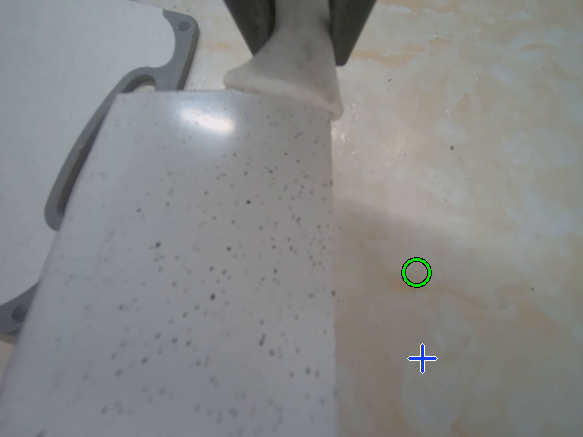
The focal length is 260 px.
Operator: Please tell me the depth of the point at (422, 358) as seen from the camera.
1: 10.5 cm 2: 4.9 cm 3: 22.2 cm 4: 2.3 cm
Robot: 1
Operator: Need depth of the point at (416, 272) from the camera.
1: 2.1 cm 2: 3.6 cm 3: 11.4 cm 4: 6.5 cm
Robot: 3
